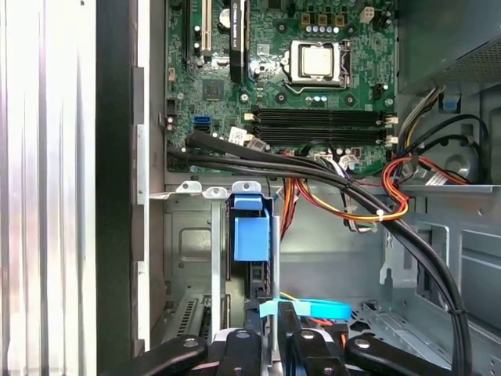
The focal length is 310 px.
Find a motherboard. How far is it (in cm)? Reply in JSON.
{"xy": [274, 76], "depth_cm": 32.9}
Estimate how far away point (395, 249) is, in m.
0.294
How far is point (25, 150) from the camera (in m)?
0.329
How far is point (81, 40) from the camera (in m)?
0.332
